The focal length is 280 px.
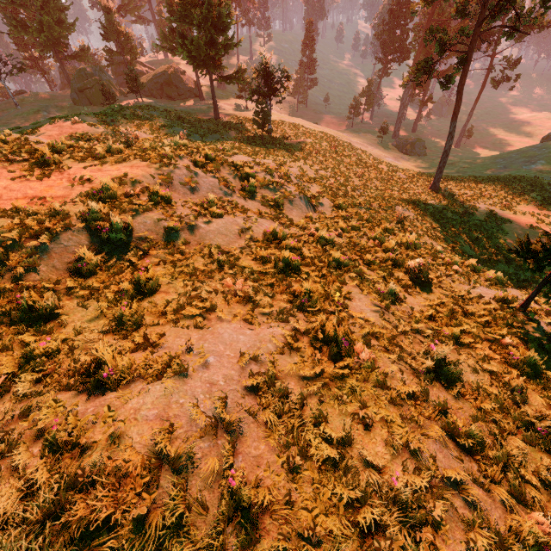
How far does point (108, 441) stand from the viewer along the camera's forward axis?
8.12 ft

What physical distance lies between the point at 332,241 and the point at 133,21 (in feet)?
289

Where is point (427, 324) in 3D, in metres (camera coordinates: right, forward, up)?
(3.25, 5.89, -1.04)

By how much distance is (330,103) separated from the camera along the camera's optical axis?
71.1 m

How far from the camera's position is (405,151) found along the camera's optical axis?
152 feet

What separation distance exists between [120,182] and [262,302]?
5.72 metres

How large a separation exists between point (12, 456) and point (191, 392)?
1552mm

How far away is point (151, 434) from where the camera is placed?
8.54ft

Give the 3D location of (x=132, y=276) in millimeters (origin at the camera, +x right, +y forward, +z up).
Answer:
(-2789, 5359, -25)

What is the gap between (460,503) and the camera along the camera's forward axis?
2.74 m

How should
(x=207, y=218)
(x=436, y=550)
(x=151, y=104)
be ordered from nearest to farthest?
(x=436, y=550) → (x=207, y=218) → (x=151, y=104)

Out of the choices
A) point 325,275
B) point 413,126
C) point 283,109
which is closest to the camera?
point 325,275

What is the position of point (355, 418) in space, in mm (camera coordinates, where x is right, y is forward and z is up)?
(986, 3373, -1755)

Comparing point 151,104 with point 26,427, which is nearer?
point 26,427

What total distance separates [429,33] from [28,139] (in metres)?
24.2

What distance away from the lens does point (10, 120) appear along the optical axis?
3494 cm

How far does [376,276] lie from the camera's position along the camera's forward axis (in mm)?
7605

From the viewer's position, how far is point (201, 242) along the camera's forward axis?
7074 mm

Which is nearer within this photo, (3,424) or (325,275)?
(3,424)

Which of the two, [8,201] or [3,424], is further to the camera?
[8,201]

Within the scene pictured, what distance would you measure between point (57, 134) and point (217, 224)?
44.2ft

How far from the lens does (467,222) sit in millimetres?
17922

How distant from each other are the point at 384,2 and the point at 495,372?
10563 cm
